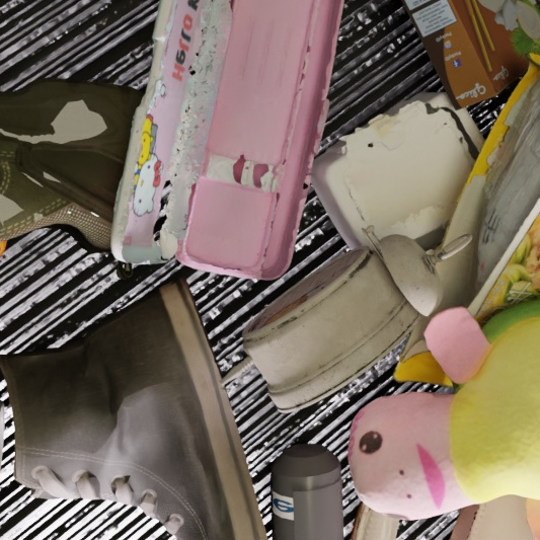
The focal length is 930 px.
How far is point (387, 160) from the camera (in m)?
0.559
